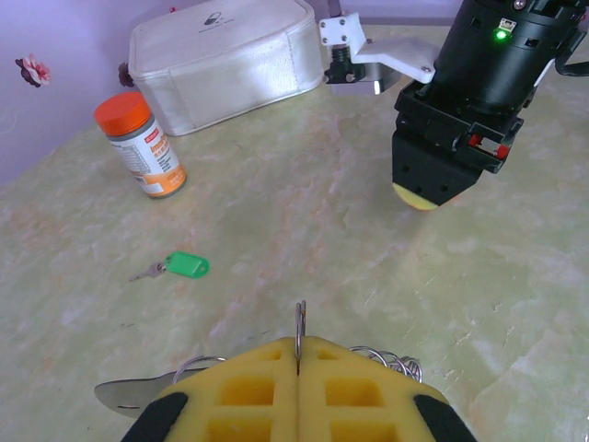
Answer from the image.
**Question:** How wide is the orange-capped bottle at x=141, y=144 from the gripper's point of view? Reply in plain English.
**Answer:** About 49 mm across.

**Question:** Report the point-to-point distance between the white case at x=222, y=47 and the metal key blade at x=127, y=395. Reply in plain English.
**Answer:** Around 398 mm.

**Question:** What's the distance between the orange-capped bottle at x=141, y=144 and the green-tagged key at x=186, y=265? Reply in plain English.
**Answer:** Approximately 134 mm.

